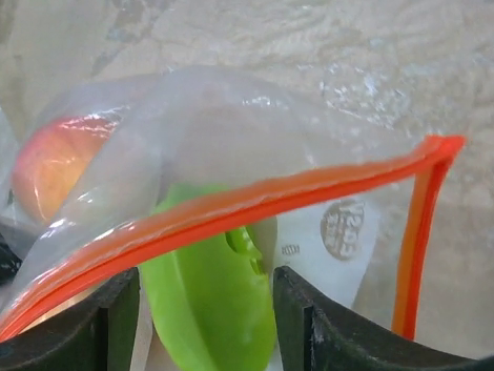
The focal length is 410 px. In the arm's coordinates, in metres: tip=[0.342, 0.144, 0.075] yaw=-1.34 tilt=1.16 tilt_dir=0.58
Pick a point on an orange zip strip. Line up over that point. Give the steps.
Orange zip strip: at (233, 212)
Where the gripper would land: (257, 276)
Error right in the picture ~ 0.008 m (as if seen from straight overhead; perspective puts the point's pixel left of the landing spot)
Error up in the picture ~ 0.022 m
Picture right, in the arm's axes = (cos(yaw), sin(yaw)) = (cos(-1.34), sin(-1.34)) = (0.229, -0.973)
Picture up, in the arm's axes = (-sin(yaw), cos(yaw)) = (0.973, 0.229)
Move = error right * picture right + error up * picture up = 0.008 * (0.229, -0.973) + 0.022 * (0.973, 0.229) = (0.023, -0.003) m
Target = tip + move = (0.342, 0.144) + (0.023, -0.003) = (0.365, 0.141) m
Length of the move = sqrt(0.023**2 + (-0.003)**2) = 0.023 m
Lined up before moving (within 0.02 m)? 0.023 >= 0.02, so no
